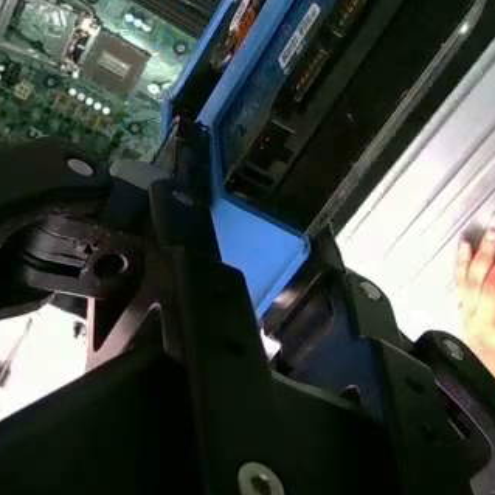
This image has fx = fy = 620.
[request] Could a parallel gripper set to 3 cm close around the square chip at column 114, row 64? Answer yes or no.
[reply] no
